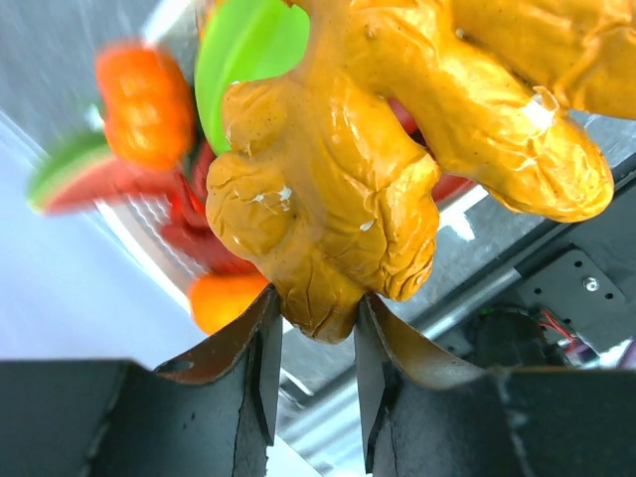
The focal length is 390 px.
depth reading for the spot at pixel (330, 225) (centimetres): 10.5
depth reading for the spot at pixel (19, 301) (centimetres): 39.8
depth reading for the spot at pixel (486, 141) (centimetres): 8.7
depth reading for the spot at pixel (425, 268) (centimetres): 11.5
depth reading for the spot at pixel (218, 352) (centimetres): 8.1
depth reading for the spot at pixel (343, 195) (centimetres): 9.9
